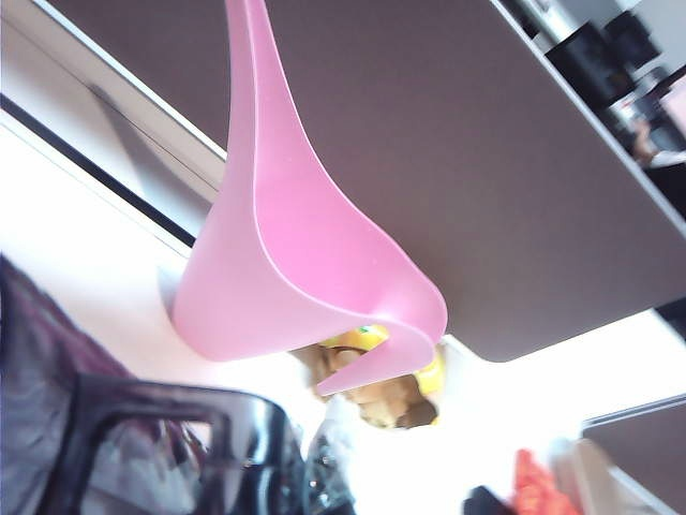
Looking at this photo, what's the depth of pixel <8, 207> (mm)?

412

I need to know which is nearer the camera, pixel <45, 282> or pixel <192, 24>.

pixel <45, 282>

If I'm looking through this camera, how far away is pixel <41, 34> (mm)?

511

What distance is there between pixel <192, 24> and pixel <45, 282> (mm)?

283

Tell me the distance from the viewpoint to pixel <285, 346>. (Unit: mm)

411

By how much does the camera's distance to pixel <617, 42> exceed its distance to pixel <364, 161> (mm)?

2067

